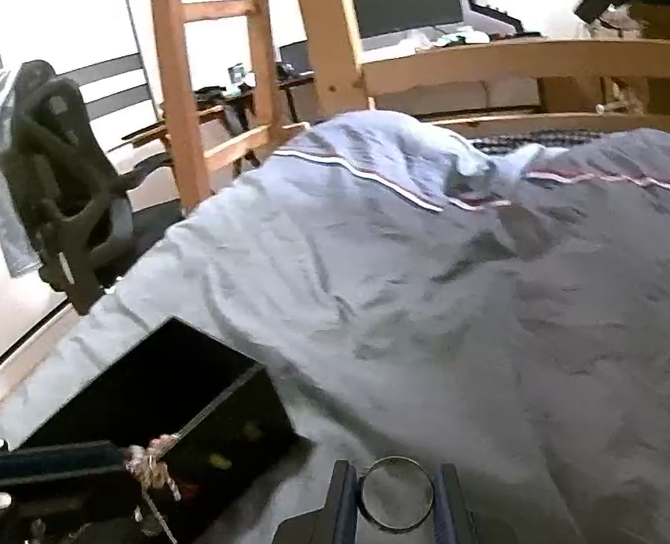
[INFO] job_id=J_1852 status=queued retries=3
> How far away from the viewer does the box seen at x=176, y=397 sit? In centimeters, please. Digits only.
36.0
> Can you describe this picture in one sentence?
A gripper holds a dark ring above a bed with gray bedding, next to an open black box with jewelry-like items, with an office chair and a desk in the background.
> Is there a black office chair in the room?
Yes, there is a black office chair on the left side.
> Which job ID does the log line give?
J_1852
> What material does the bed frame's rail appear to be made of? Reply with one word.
Wood
